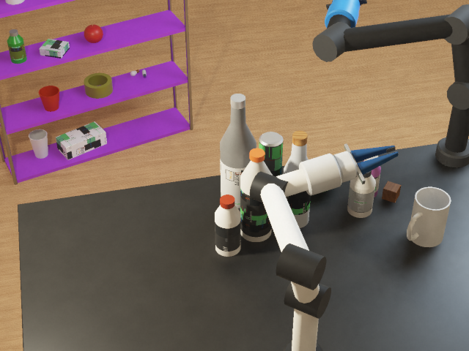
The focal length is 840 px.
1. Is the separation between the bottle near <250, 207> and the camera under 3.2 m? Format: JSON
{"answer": true}
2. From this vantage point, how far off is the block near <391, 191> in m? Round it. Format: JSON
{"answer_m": 1.9}
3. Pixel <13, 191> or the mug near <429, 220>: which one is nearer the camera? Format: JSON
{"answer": "mug near <429, 220>"}
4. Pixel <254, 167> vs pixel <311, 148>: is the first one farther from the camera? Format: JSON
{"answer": false}
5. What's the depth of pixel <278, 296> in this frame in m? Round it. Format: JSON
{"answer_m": 1.7}
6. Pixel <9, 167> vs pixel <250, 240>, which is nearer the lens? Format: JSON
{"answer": "pixel <250, 240>"}
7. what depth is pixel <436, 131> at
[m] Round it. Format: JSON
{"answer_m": 3.5}
